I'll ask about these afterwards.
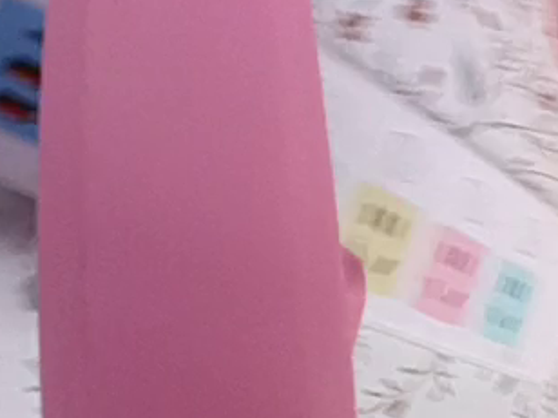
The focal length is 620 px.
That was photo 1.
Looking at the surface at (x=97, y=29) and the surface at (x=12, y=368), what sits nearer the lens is the surface at (x=97, y=29).
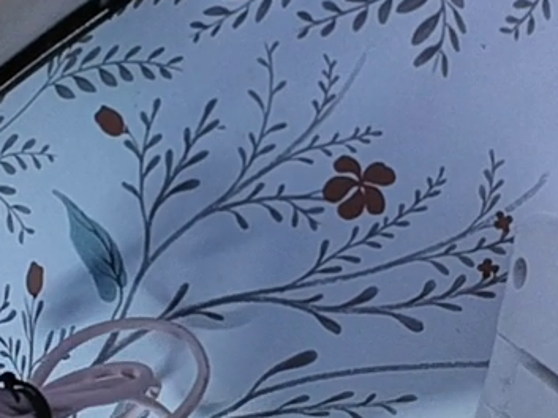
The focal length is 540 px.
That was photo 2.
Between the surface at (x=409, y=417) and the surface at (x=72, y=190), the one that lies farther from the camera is the surface at (x=72, y=190).
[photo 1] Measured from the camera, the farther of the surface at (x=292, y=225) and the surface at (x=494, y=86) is the surface at (x=494, y=86).
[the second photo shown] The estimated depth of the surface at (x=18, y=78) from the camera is 116 mm.
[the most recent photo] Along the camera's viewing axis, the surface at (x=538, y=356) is 82 mm out.
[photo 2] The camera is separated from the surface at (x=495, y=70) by 105 mm.
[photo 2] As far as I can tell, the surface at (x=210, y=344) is 126 mm from the camera.
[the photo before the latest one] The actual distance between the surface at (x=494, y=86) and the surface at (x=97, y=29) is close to 256 mm.
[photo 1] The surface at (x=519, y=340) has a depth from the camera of 262 mm.
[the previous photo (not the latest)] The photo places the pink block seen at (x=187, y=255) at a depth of 57 mm.
